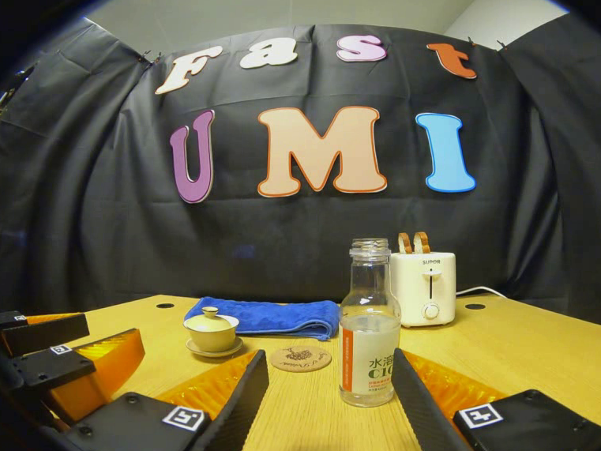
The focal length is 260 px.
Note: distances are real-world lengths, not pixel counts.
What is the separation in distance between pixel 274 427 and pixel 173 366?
20.8 cm

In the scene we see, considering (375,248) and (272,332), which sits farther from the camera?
(272,332)

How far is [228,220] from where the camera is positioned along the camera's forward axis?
0.738 m

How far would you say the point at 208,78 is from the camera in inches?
31.81

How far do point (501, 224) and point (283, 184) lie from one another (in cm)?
68.6

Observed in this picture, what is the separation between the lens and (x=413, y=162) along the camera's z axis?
0.665 meters

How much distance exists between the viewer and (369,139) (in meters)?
0.683

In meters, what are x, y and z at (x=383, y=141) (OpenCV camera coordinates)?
(0.238, -0.287, 0.681)

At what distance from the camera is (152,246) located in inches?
29.70

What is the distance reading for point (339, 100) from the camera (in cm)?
71.5

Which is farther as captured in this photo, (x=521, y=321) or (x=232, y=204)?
(x=232, y=204)

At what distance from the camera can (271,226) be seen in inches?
28.32

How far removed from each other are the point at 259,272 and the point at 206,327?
0.395 m

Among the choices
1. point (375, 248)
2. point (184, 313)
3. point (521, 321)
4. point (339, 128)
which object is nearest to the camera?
point (375, 248)

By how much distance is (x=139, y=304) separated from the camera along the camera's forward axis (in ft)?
2.059

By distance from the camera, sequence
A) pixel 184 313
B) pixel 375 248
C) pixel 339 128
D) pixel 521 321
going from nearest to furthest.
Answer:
pixel 375 248 < pixel 521 321 < pixel 184 313 < pixel 339 128

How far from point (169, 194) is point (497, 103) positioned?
1241 mm

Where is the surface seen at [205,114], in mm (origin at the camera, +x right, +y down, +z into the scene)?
(-300, -391, 671)

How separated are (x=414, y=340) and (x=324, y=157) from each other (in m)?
0.574

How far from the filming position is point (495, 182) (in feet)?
2.003

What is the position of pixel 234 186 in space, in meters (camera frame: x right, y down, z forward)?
(-0.200, -0.134, 0.739)

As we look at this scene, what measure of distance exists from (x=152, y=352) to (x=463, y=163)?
3.085 feet

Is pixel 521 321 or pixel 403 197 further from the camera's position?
pixel 403 197
